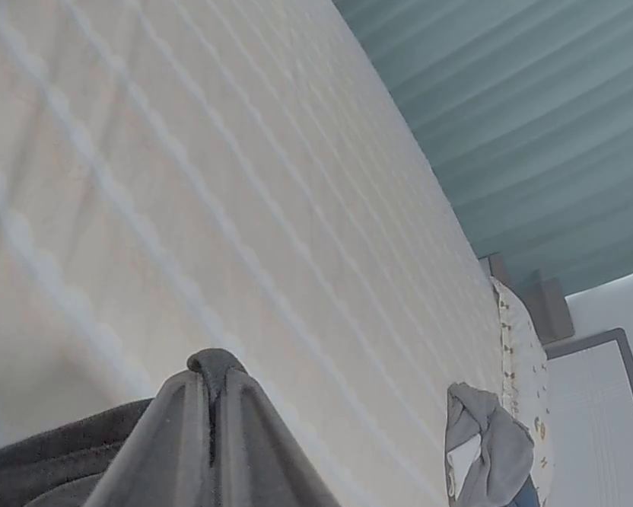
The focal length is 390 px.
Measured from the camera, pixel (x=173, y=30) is thirty-five centimetres away.
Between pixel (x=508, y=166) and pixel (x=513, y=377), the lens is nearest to pixel (x=513, y=377).
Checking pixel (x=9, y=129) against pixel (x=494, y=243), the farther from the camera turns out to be pixel (x=494, y=243).
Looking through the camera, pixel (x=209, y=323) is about thirty centimetres away.
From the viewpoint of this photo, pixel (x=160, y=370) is twenty-five centimetres away.
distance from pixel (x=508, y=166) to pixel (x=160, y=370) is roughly one hundred sixty-one centimetres
